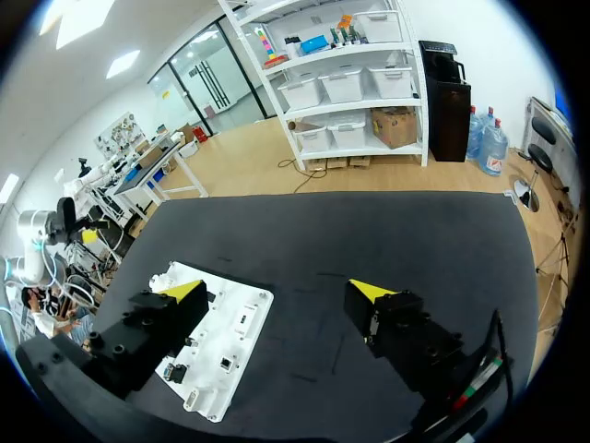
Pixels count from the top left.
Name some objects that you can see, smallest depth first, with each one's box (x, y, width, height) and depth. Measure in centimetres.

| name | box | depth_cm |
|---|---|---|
| white plastic panel | [150, 262, 124, 161] | 24.6 |
| white plastic storage bin | [368, 66, 44, 33] | 88.4 |
| white plastic storage bin | [318, 65, 45, 38] | 104.7 |
| white metal shelf | [284, 91, 137, 28] | 105.4 |
| brown cardboard box | [372, 107, 45, 42] | 112.9 |
| white plastic storage bin | [277, 73, 45, 37] | 122.8 |
| white plastic storage bin | [327, 111, 39, 38] | 132.4 |
| white metal shelf | [301, 133, 121, 27] | 135.1 |
| brown cardboard box | [349, 156, 23, 11] | 147.5 |
| white plastic storage bin | [293, 115, 40, 37] | 148.4 |
| brown cardboard box | [138, 148, 25, 20] | 152.0 |
| brown cardboard box | [177, 124, 18, 19] | 321.5 |

